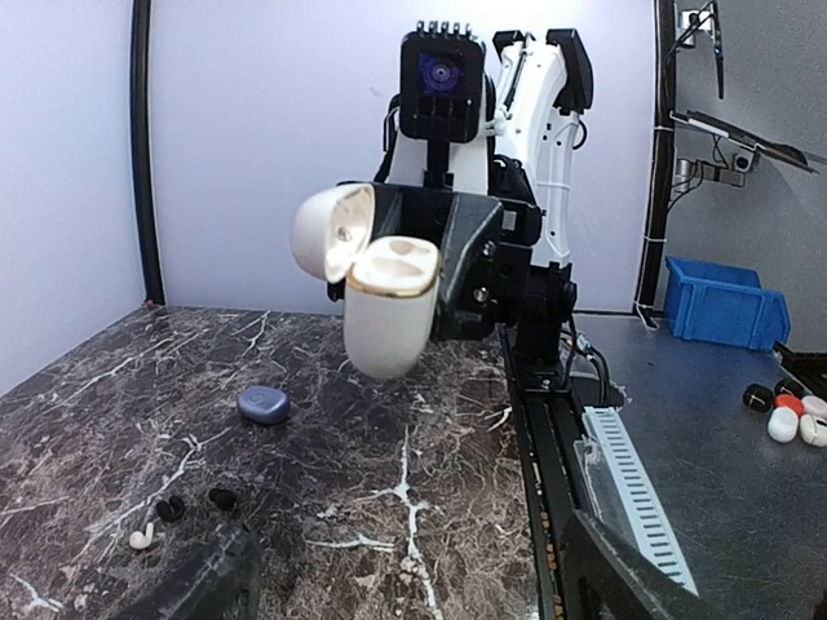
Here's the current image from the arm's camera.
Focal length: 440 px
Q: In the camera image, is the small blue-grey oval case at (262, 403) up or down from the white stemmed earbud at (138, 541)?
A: Up.
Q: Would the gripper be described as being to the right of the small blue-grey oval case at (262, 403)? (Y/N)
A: Y.
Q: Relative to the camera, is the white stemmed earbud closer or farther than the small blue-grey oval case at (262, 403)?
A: Closer.
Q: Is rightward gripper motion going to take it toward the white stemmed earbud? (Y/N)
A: N.
